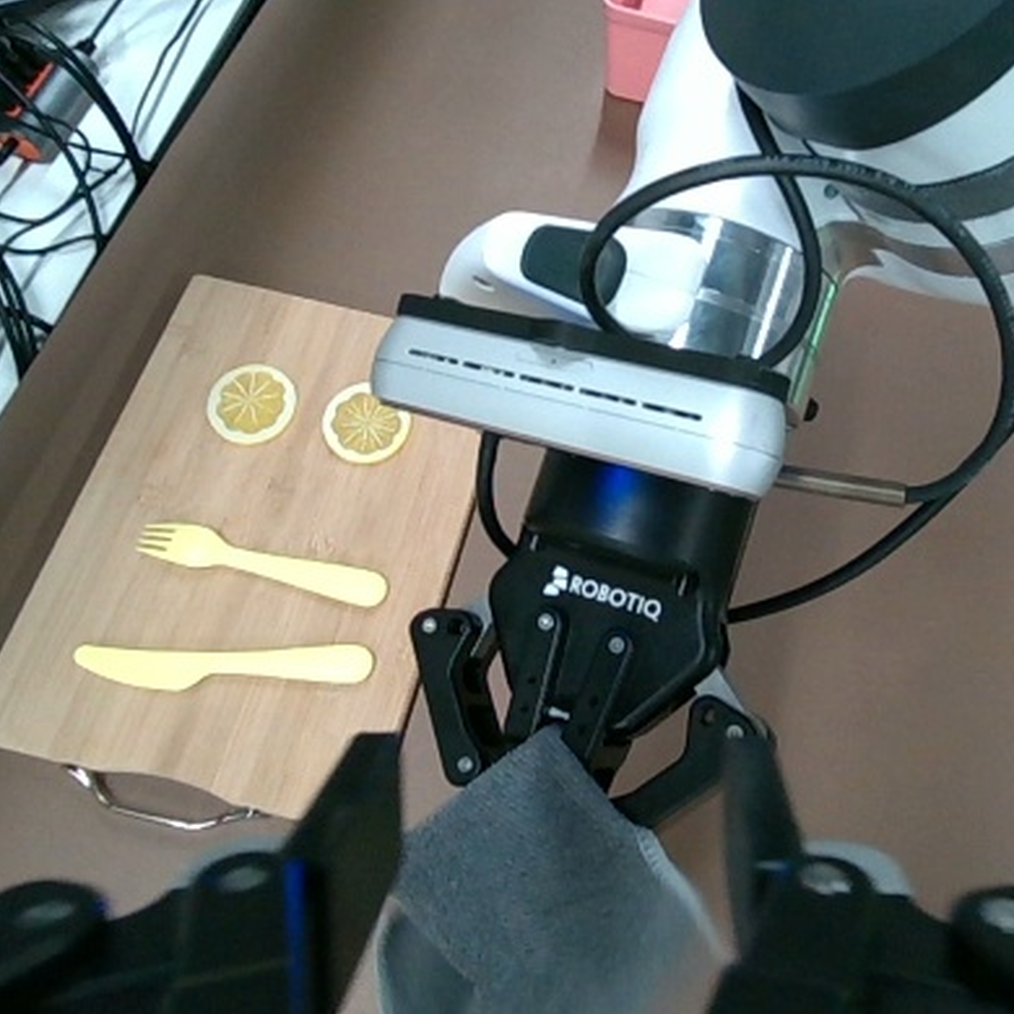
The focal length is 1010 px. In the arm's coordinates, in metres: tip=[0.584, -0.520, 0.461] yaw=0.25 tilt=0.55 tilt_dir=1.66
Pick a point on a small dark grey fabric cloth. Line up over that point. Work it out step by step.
Small dark grey fabric cloth: at (539, 900)
Going straight down, the gripper lands at: (546, 830)
Gap right in the picture: about -0.002 m
Gap up in the picture: about -0.017 m
Picture right, in the arm's axes = (cos(yaw), sin(yaw)) = (cos(0.25), sin(0.25)) = (0.969, 0.247)
Picture up, in the arm's axes = (-sin(yaw), cos(yaw)) = (-0.247, 0.969)
Move = gap right * picture right + gap up * picture up = -0.002 * (0.969, 0.247) + (-0.017) * (-0.247, 0.969) = (0.002, -0.017) m
New position = tip + move = (0.584, -0.520) + (0.002, -0.017) = (0.586, -0.537) m
Distance to move = sqrt(0.002^2 + (-0.017)^2) = 0.017 m
Lined up to begin with (within 0.02 m)? 0.017 < 0.02, so yes
